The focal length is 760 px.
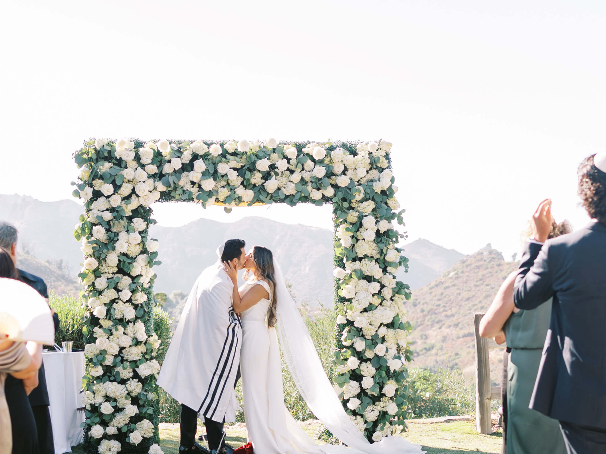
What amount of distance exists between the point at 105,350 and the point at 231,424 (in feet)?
12.5

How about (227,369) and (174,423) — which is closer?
(227,369)

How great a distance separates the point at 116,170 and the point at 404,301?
347 cm

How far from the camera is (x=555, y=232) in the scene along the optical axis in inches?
171

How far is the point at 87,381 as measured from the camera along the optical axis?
771 cm

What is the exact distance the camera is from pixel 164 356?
1131cm

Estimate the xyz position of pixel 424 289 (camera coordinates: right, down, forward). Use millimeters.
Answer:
(5050, 2633, 32536)

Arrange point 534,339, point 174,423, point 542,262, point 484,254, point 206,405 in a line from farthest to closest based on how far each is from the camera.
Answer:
point 484,254 → point 174,423 → point 206,405 → point 534,339 → point 542,262

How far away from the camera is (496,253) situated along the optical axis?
1278 inches

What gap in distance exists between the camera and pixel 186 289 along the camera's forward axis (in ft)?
161

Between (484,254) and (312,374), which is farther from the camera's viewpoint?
(484,254)

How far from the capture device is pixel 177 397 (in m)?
7.58

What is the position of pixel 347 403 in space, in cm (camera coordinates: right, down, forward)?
(47, 186, 815)

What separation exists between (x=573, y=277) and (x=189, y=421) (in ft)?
17.6

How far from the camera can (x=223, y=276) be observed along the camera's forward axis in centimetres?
776

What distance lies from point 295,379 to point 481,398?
8.00 ft

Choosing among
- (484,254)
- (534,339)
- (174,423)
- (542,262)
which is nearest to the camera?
(542,262)

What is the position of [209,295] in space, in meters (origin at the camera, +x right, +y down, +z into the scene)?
(-0.94, 0.69, 7.64)

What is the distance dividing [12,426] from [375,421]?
5.05 m

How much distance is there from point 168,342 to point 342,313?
4.80 metres

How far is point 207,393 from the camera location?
753 centimetres

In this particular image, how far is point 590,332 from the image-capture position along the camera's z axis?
3135mm

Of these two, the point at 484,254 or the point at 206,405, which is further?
the point at 484,254
